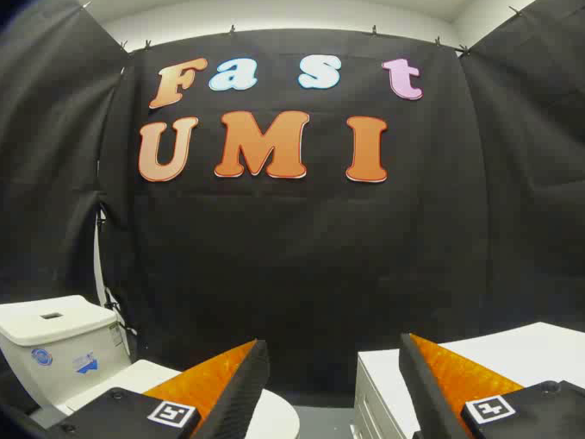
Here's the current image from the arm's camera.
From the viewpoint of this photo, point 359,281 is 103.9 centimetres away.
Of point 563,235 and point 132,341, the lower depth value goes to point 563,235.
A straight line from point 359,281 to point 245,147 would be 77.3 centimetres long.
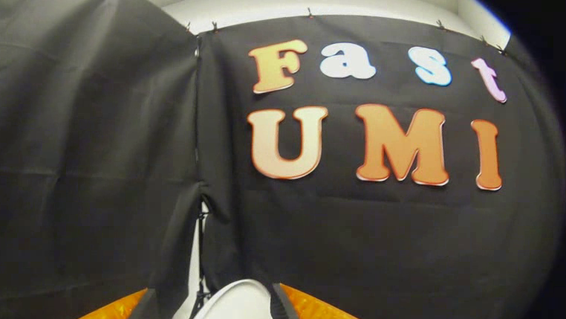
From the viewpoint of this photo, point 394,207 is 82.1 centimetres away.
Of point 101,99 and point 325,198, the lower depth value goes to point 101,99.
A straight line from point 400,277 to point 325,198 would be 50.0 centimetres long.
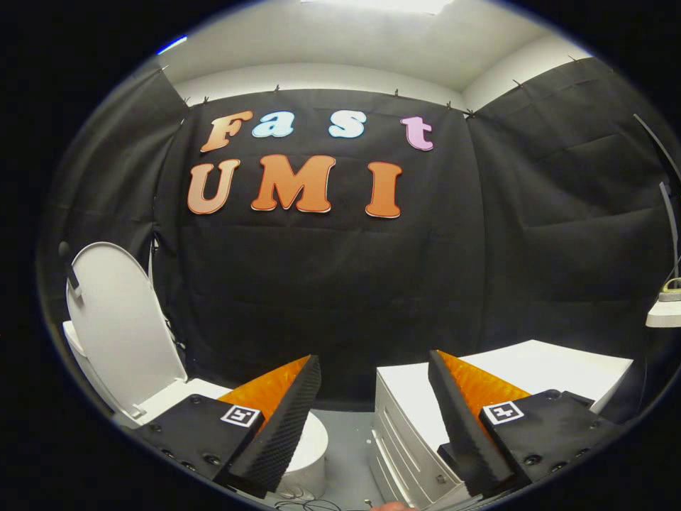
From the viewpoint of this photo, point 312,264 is 102.0 centimetres away.
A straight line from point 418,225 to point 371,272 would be 33.6 centimetres long.
